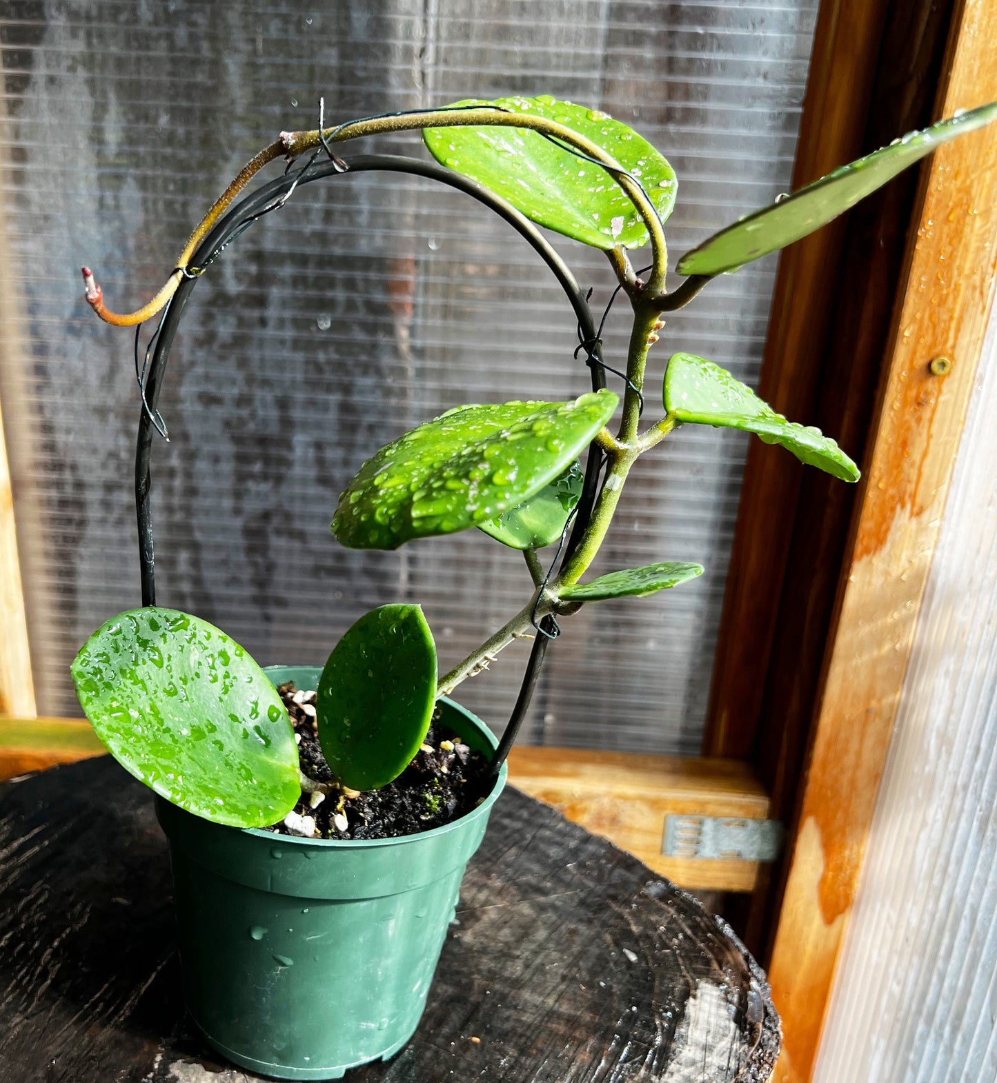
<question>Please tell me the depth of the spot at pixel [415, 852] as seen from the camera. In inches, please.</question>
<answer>~17.7 in</answer>
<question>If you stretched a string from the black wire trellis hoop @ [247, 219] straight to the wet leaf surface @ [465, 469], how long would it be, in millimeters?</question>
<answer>~121 mm</answer>
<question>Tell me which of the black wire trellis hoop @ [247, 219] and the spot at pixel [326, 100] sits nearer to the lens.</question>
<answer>the black wire trellis hoop @ [247, 219]</answer>
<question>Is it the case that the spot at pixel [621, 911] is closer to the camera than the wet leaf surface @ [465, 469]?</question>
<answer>no</answer>
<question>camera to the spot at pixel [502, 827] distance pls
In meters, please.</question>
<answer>~0.638 m</answer>
